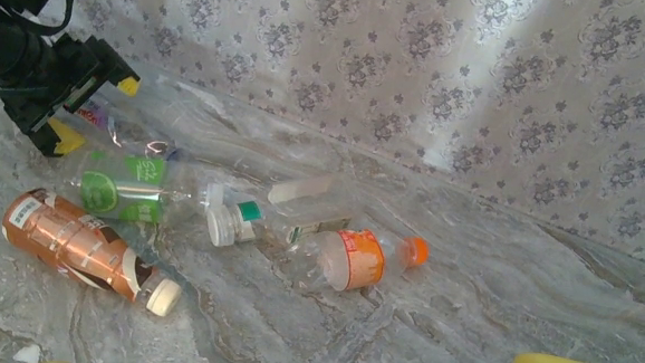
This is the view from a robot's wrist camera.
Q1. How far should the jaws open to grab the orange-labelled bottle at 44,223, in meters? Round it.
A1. approx. 0.05 meters

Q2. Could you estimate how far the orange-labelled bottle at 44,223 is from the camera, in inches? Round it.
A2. approx. 15 inches

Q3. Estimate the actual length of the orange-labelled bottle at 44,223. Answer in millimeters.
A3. approx. 164 millimeters

